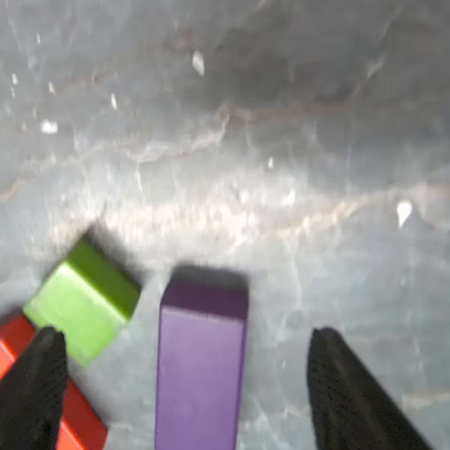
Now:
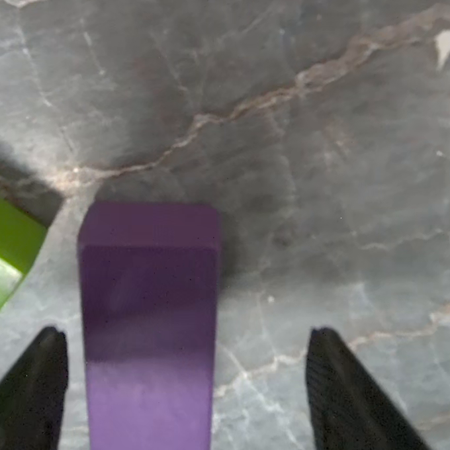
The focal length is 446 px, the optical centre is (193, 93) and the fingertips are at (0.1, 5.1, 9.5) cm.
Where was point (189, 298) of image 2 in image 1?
[226, 351]
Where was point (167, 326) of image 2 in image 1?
[210, 368]
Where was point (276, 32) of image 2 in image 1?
[291, 192]
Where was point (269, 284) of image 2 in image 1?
[283, 354]
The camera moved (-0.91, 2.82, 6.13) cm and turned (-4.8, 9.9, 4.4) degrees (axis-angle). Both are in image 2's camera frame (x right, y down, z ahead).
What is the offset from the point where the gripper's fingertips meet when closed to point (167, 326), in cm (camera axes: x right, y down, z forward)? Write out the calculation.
Match in image 1: (210, 368)
Lens distortion: small, but non-square pixels can throw off triangulation
Estimated depth ≈ 8.9 cm
Right of the camera ≈ -0.5 cm
Down from the camera ≈ 4.4 cm
From the fingertips = (right, down, depth) − fingertips = (-0.5, 4.4, 8.9) − (0.1, 5.1, 9.5) = (-0.6, -0.7, -0.6) cm
Would closing now pinch that exact spot? yes
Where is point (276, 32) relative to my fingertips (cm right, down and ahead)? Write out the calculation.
Match in image 1: (291, 192)
Lens distortion: small, but non-square pixels can throw off triangulation
Estimated depth ≈ 9.2 cm
Right of the camera = (x − centre x) × depth / focal length = (276 − 193) × 9.2 / 446 = 1.7 cm
Down from the camera = (y − centre y) × depth / focal length = (32 − 93) × 9.2 / 446 = -1.3 cm
From the fingertips = (right, down, depth) − fingertips = (1.7, -1.3, 9.2) − (0.1, 5.1, 9.5) = (1.6, -6.4, -0.3) cm
Would closing now pinch that exact spot? no
